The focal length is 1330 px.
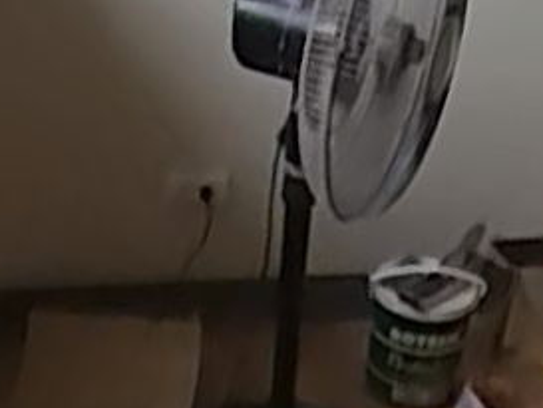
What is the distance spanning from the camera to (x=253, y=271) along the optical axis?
2237 mm

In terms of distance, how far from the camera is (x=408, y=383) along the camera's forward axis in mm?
2204

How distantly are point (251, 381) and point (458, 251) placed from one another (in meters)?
0.41

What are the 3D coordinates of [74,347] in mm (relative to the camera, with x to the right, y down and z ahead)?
(-315, 229, 2127)

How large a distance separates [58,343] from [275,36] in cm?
76.0

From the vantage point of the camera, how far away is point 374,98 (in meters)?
1.69

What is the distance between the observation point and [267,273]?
2157 millimetres

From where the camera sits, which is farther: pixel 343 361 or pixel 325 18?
pixel 343 361

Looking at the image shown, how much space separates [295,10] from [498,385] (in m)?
0.96

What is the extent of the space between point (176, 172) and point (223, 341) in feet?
0.96

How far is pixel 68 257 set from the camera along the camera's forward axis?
7.742ft

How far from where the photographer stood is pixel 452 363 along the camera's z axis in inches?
85.15

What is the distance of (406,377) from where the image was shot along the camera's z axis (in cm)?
219.7

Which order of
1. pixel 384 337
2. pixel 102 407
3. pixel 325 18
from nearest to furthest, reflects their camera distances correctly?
pixel 325 18
pixel 102 407
pixel 384 337

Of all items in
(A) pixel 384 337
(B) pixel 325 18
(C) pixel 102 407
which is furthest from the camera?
(A) pixel 384 337

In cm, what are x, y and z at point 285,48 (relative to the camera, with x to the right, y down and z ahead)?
(1.7, -18.7, 161.3)

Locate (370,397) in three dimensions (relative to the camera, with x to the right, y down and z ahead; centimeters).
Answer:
(16.9, 32.8, 226.5)

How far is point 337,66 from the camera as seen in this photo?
1.55 metres

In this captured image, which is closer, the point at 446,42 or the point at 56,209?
the point at 446,42

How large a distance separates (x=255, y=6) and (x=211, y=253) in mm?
708

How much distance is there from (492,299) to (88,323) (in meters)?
0.70

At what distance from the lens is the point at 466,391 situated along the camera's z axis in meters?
2.17
